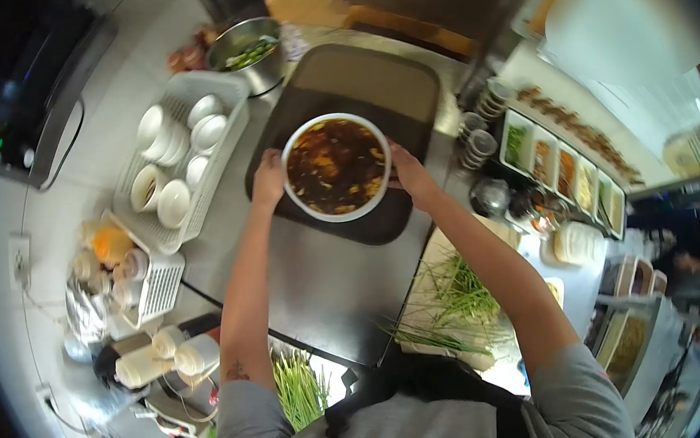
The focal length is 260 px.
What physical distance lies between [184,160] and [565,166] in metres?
0.943

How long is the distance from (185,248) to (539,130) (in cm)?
85.3

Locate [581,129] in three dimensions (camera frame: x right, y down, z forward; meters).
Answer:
(0.463, -0.185, 0.333)

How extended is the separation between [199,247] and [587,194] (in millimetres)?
961

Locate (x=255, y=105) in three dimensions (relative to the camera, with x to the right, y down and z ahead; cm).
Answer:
(-24.1, -28.6, 57.2)

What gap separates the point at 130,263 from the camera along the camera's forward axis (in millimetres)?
359

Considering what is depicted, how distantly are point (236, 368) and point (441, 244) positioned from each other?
413mm

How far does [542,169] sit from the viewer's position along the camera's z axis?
43.3 cm

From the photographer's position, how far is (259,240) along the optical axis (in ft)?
1.222

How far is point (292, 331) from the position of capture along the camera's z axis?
50.2cm

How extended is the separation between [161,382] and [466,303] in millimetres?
841

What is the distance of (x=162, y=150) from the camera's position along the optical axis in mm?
447

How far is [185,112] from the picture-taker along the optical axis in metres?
0.557

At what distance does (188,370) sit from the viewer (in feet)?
1.011

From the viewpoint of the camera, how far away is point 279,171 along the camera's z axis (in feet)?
1.397

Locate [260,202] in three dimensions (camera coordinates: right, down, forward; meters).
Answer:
(-0.145, -0.028, 0.401)

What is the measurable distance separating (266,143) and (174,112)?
0.316 m

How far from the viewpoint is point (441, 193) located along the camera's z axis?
34.8cm
